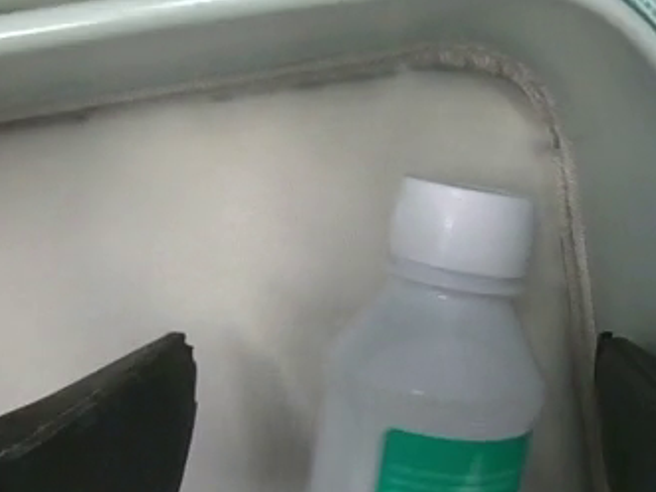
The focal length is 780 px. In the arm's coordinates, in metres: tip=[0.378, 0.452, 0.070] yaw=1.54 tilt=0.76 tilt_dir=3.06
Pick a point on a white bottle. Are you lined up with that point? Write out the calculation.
White bottle: at (435, 385)
Going straight down, the gripper lands at: (394, 354)
Error right in the picture ≈ 0.008 m
Error up in the picture ≈ -0.005 m
Picture right, in the arm's axes = (cos(yaw), sin(yaw)) = (cos(1.54), sin(1.54)) = (0.031, 1.000)
Picture up, in the arm's axes = (-sin(yaw), cos(yaw)) = (-1.000, 0.031)
Move = error right × picture right + error up × picture up = 0.008 × (0.031, 1.000) + (-0.005) × (-1.000, 0.031) = (0.005, 0.008) m
New position = tip + move = (0.378, 0.452) + (0.005, 0.008) = (0.383, 0.460) m
Length of the move = √(0.005² + 0.008²) = 0.009 m
Lined up (within 0.02 m)? 0.009 < 0.02, so yes
